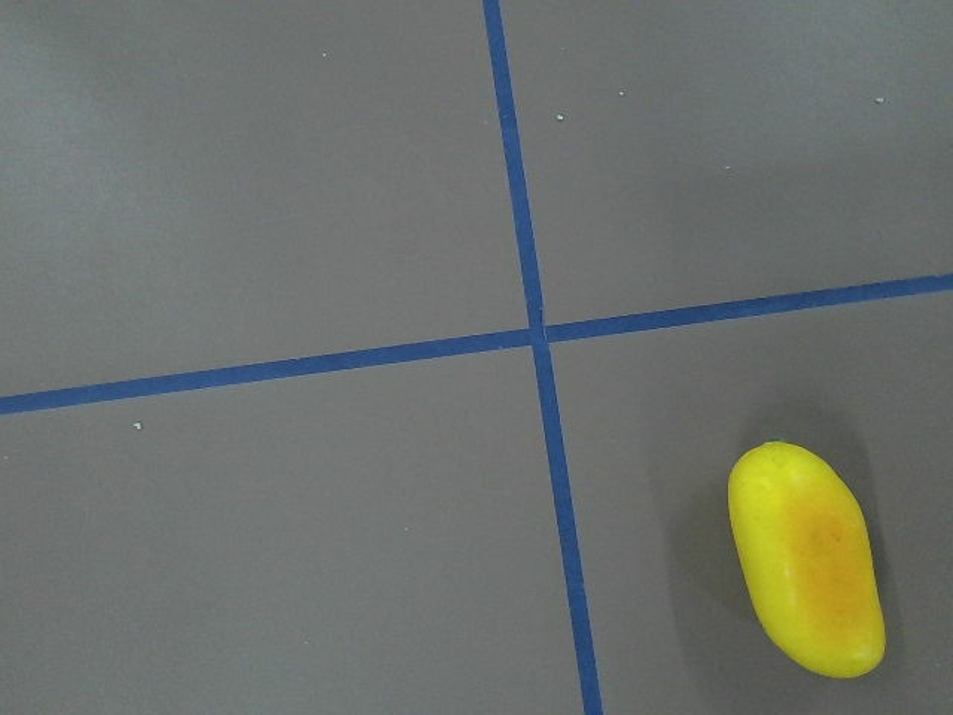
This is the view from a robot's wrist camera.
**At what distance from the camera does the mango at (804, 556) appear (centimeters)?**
Approximately 32.9 cm.

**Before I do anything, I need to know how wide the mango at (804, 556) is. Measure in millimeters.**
Approximately 61 mm.

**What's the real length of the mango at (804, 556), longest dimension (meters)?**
Approximately 0.115 m.

